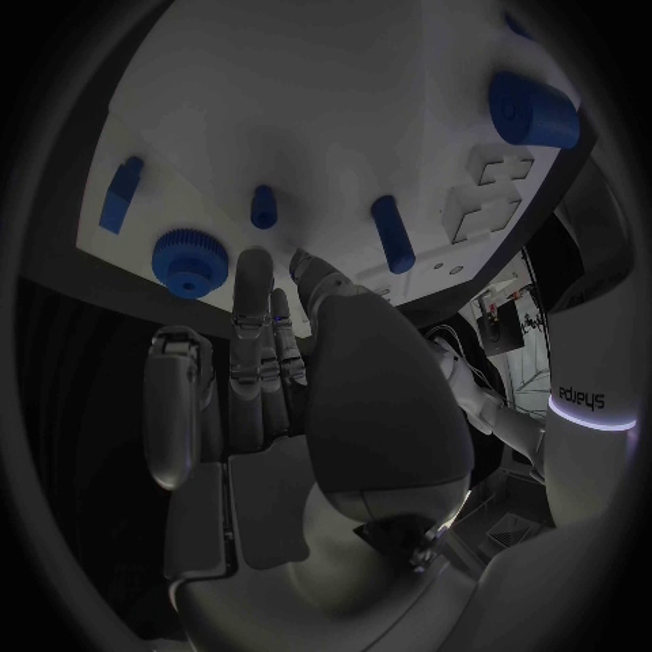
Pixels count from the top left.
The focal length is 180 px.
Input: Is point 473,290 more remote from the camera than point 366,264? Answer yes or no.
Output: yes
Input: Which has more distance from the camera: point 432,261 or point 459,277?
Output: point 459,277
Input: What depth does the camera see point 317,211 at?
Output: about 100 millimetres
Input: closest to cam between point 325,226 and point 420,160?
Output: point 420,160
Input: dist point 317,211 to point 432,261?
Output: about 164 millimetres
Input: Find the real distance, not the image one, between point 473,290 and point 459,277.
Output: about 190 millimetres
